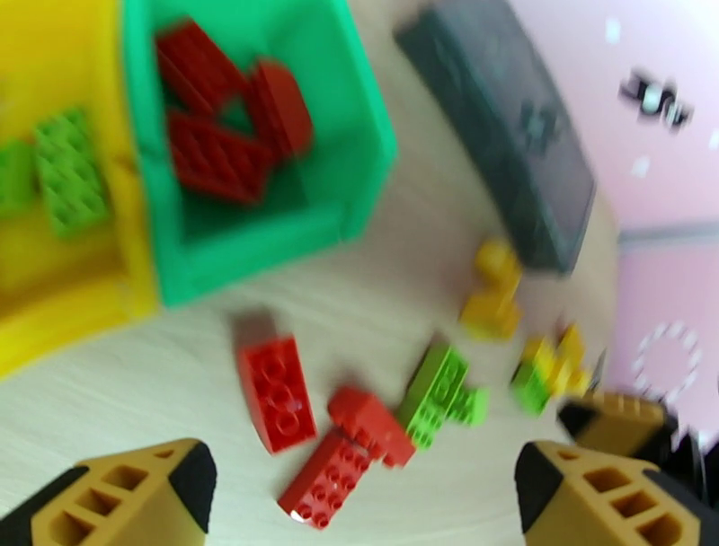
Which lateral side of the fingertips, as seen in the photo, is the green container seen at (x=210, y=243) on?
left

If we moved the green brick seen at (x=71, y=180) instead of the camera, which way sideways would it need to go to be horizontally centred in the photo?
right

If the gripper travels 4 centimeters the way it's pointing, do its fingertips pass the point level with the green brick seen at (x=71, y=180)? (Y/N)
N

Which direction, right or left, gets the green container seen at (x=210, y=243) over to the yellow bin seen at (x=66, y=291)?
left

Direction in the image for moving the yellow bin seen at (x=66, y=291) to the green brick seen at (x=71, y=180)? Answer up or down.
up

